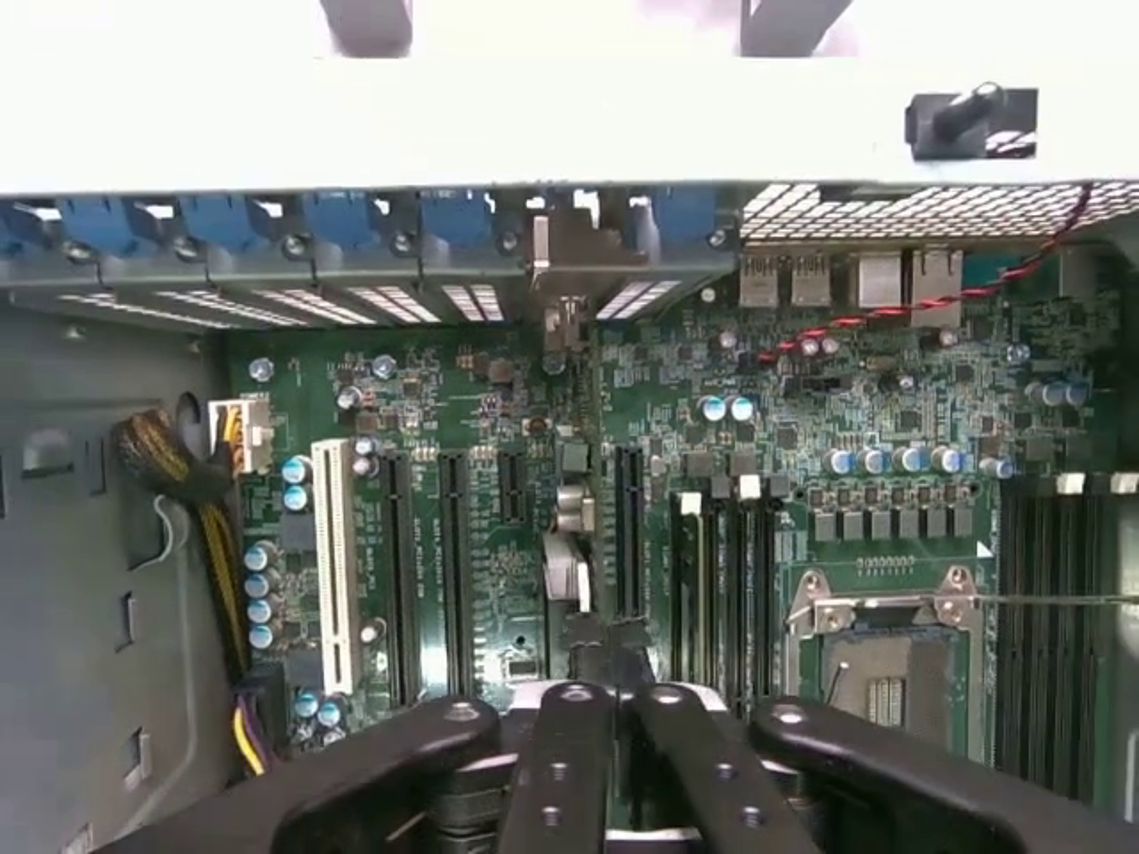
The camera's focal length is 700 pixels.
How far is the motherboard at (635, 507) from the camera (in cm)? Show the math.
Actual size ≈ 27.9 cm
Edge pixels: (242, 501), (1009, 514)
Apparent size = √((1009 - 242)² + (514 - 501)²) = 767 px
Depth = focal length · actual size / apparent size = 700 · 27.9 / 767 = 25.5 cm
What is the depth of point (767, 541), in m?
0.25
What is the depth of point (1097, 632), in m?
0.26
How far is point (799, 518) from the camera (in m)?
0.25
